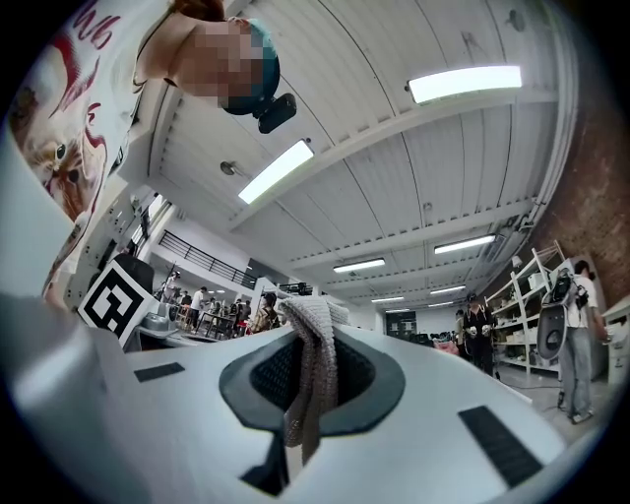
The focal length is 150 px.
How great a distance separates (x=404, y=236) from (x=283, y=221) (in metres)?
2.38

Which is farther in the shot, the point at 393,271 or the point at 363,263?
the point at 393,271

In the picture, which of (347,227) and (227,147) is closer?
(227,147)

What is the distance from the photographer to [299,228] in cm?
302.7

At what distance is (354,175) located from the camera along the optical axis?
1859 mm

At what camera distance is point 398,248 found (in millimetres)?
3175

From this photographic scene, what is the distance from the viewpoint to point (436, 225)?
2309mm

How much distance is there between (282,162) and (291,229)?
1.71 metres

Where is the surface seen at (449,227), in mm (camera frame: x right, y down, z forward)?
(2392, -413, 2153)

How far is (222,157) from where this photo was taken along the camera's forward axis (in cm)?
173.6

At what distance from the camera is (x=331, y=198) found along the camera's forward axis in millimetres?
2255

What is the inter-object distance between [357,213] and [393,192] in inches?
26.60

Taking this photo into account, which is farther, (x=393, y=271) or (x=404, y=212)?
(x=393, y=271)

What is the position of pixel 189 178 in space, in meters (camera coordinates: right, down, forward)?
(-2.284, -1.295, 2.033)

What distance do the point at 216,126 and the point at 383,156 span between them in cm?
213.4

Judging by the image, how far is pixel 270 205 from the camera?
251.2cm

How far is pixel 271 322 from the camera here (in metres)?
2.11

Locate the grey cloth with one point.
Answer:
(313, 359)
